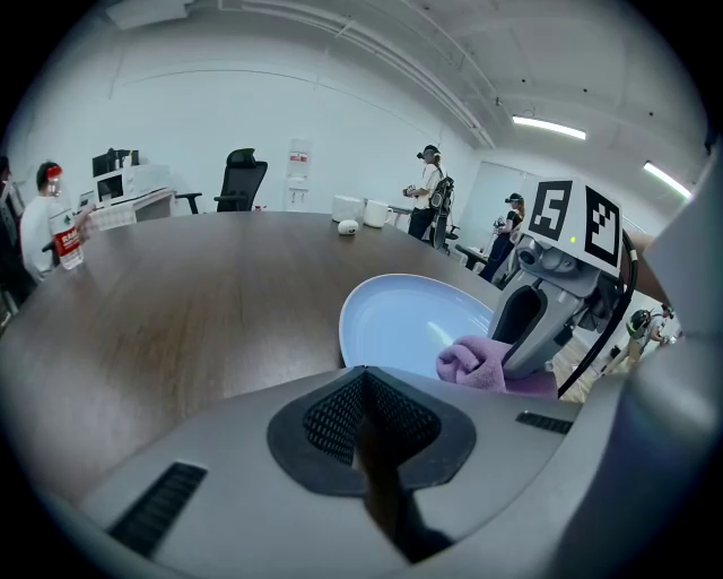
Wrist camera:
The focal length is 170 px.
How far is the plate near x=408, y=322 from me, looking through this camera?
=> 22.4 cm.
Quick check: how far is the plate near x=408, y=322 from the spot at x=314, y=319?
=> 12.2 cm.
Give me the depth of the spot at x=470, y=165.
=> 364.4 cm.
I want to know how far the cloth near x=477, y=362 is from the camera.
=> 13.1 cm.
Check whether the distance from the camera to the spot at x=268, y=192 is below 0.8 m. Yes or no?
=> No.
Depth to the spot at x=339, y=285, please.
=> 26.6 cm.
